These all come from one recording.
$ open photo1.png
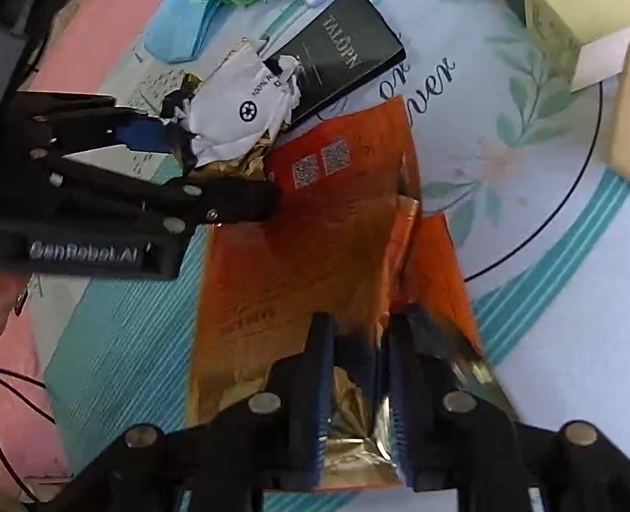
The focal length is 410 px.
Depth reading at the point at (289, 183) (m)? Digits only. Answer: 0.174
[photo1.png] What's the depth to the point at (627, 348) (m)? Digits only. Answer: 0.095
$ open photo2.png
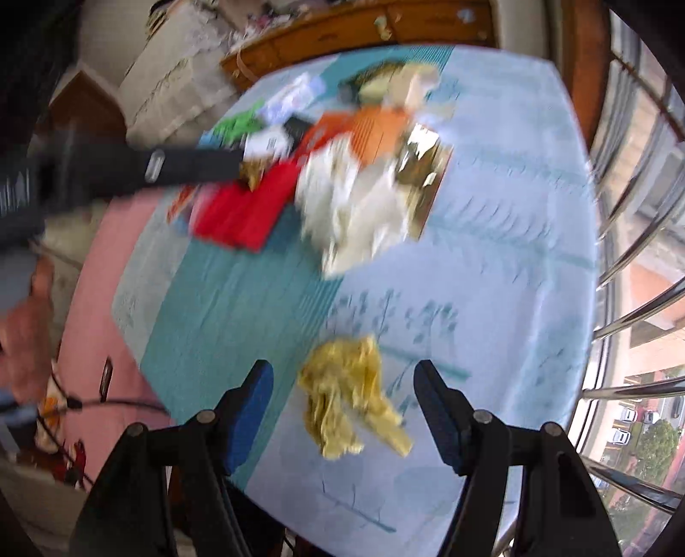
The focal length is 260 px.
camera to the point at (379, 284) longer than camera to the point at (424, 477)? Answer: yes
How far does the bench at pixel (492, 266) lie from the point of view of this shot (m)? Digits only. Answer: 0.155
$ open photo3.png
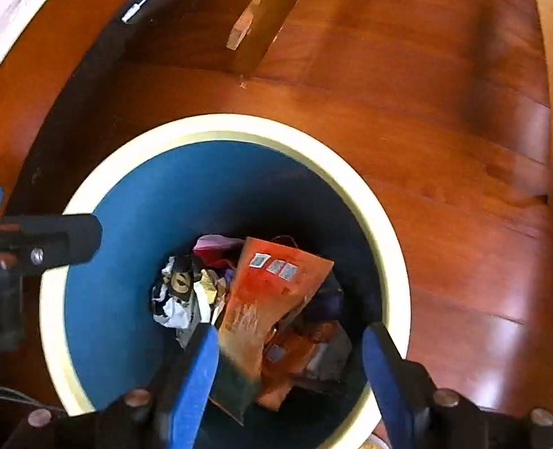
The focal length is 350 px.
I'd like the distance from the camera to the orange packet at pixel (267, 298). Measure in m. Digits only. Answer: 0.253
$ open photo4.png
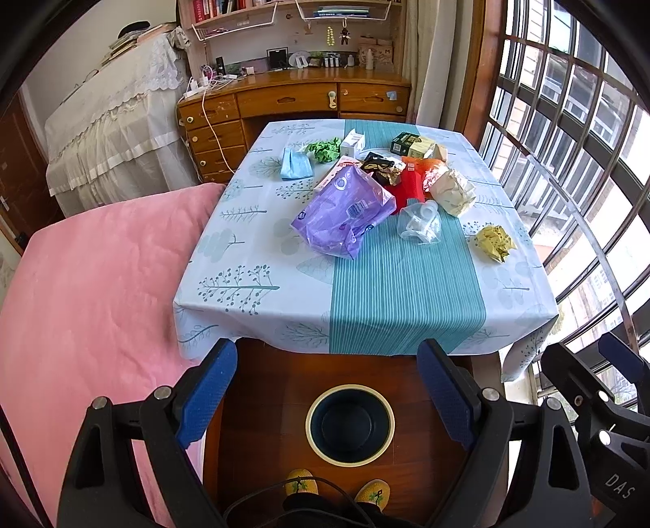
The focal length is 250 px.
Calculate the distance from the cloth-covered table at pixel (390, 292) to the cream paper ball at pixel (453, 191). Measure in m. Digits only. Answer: 0.235
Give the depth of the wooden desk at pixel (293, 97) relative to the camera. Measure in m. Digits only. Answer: 0.956
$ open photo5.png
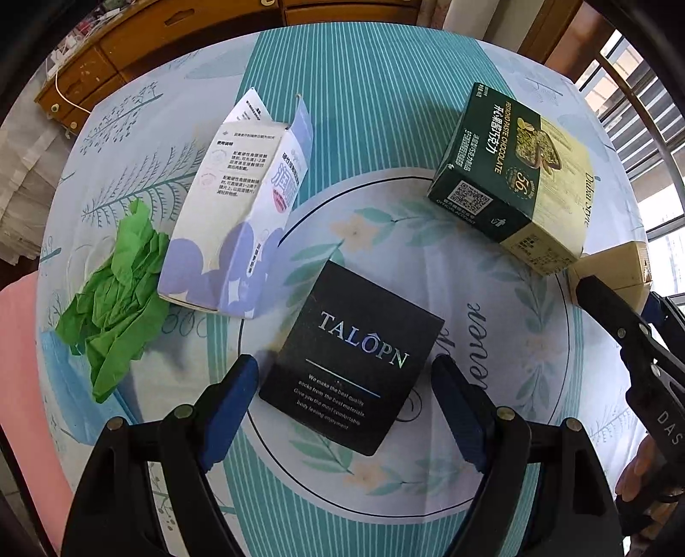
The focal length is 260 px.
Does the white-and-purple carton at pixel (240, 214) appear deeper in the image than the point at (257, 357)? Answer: no
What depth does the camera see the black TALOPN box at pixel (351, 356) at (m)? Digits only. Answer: 0.111
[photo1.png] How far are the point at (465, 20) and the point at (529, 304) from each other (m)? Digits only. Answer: 0.130
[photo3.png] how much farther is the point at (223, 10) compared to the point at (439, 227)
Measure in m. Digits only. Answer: 0.165
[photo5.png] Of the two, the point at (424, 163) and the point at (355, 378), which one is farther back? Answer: point at (424, 163)
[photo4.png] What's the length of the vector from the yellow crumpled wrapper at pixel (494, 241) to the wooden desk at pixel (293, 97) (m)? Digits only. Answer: 1.079
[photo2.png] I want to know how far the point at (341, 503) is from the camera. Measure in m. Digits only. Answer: 0.138
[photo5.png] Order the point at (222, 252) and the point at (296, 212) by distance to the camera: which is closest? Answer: point at (222, 252)
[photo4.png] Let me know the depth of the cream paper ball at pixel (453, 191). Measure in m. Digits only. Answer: 0.393
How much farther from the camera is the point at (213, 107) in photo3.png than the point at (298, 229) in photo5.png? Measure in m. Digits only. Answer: 0.389
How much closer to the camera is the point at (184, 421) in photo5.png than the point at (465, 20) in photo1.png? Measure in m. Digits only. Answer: 0.089
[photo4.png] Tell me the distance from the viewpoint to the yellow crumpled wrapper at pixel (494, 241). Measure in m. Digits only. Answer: 0.342
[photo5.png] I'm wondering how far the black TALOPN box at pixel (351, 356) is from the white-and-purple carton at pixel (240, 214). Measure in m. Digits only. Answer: 0.074
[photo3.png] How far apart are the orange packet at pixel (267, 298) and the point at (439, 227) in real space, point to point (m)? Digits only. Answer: 0.275
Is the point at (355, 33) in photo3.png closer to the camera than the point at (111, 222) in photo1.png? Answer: no
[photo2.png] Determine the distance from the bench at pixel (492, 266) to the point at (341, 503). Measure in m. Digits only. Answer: 0.192
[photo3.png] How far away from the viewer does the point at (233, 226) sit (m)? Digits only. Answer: 0.349
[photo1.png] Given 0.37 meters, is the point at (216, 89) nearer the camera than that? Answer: yes
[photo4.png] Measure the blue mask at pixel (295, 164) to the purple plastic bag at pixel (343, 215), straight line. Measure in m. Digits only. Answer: 0.211
